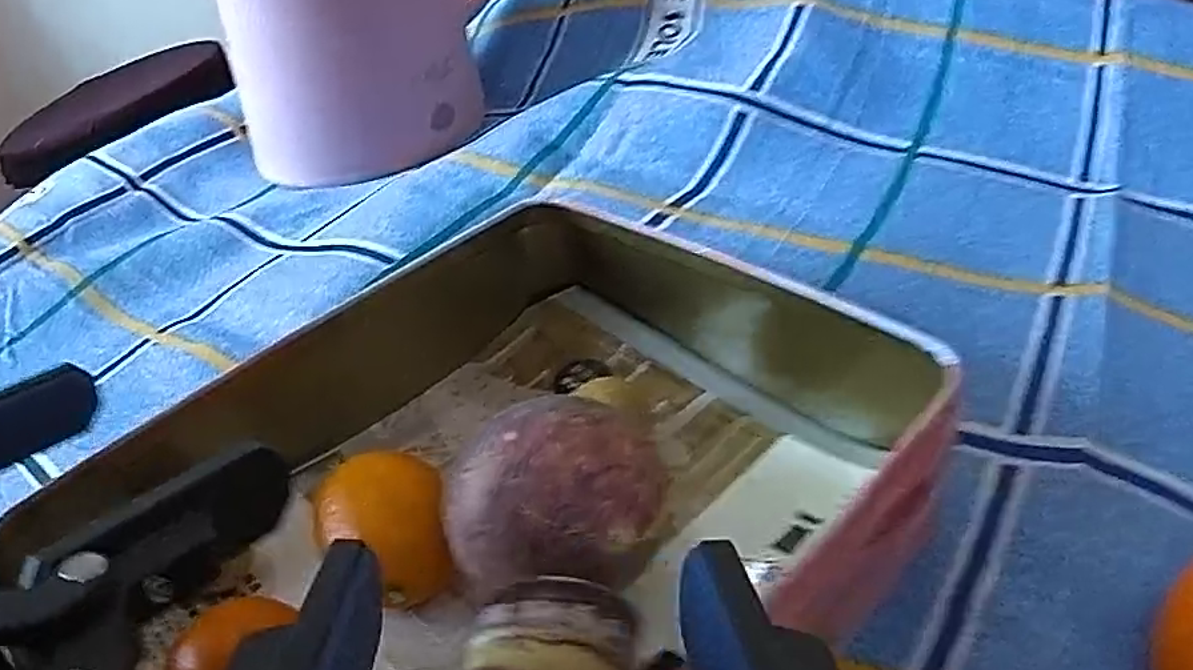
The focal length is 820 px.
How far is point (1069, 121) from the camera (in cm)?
29.2
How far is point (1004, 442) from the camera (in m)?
0.192
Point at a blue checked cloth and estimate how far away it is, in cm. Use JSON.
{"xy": [1185, 252], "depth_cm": 23.0}
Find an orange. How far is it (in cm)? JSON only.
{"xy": [379, 498], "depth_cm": 18.3}
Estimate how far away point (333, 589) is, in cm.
10.3
